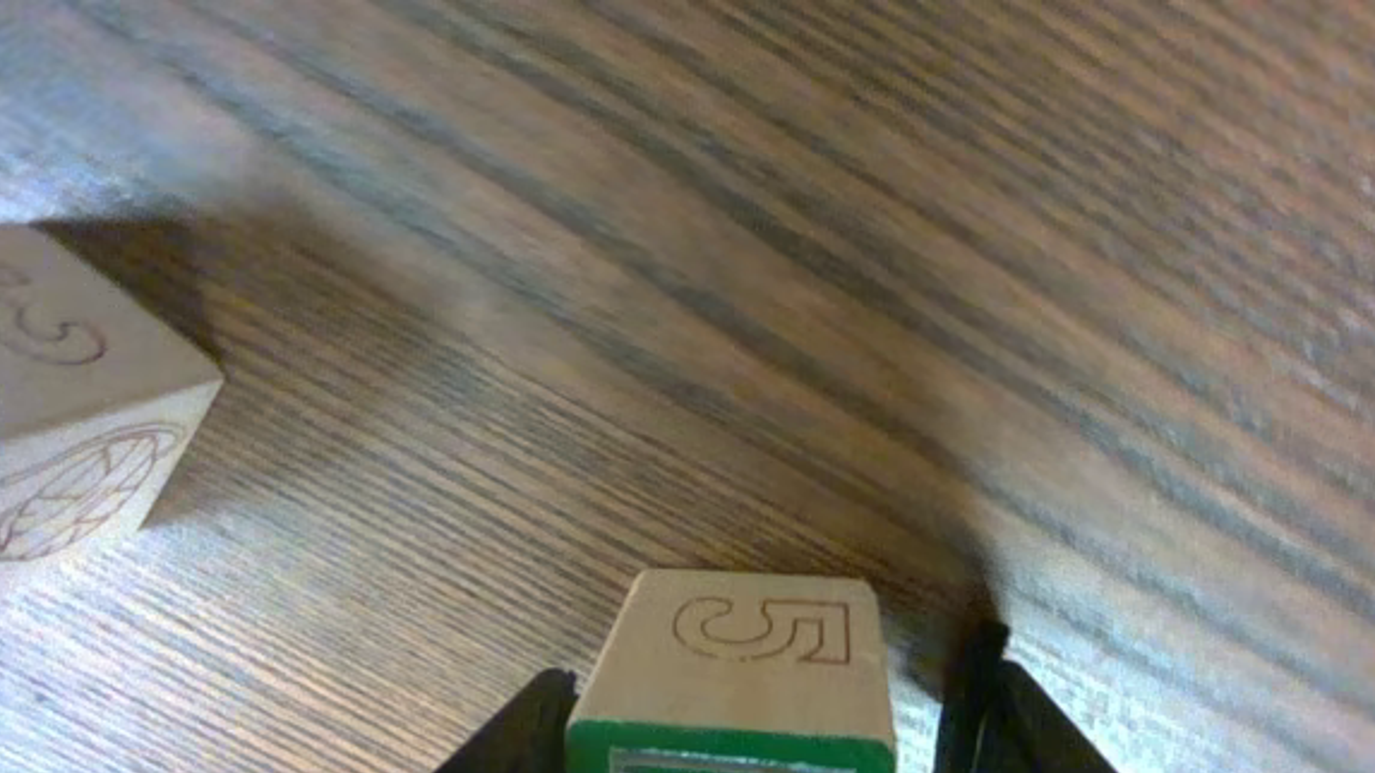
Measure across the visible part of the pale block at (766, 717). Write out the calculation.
Actual span ~ 3.0 cm
Endpoints: (572, 717), (891, 717)
Apparent span = 891 - 572 = 319 px
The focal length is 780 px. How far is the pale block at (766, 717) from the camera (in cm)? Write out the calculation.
Depth = focal length * actual span / apparent span = 780 * 3.0 / 319 = 7.3 cm
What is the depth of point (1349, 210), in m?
0.081
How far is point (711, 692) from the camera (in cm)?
7.7
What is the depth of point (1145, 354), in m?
0.087
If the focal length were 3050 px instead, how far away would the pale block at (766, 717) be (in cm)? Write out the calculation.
Depth = focal length * actual span / apparent span = 3050 * 3.0 / 319 = 28.7 cm
